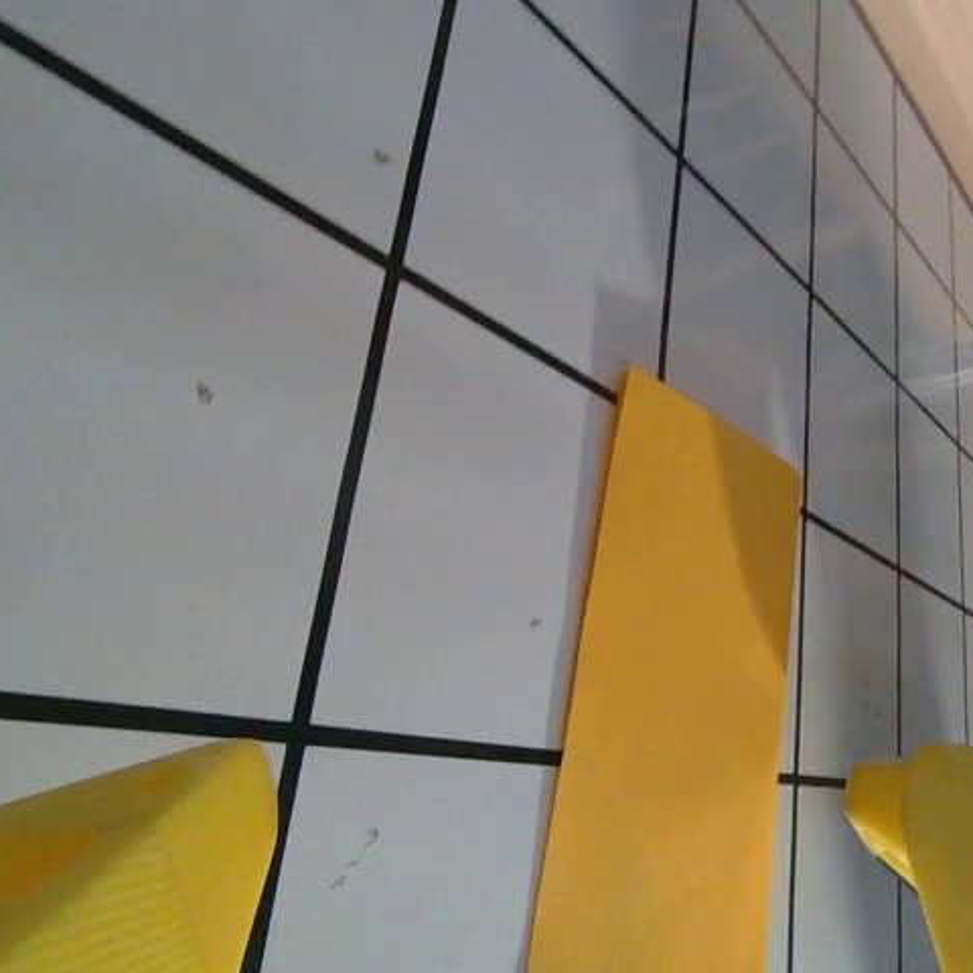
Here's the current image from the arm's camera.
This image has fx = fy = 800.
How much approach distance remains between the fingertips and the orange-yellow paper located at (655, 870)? ~0.082 metres
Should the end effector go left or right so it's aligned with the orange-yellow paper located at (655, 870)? Right
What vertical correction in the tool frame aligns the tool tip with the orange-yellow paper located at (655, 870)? Down 0.119 metres
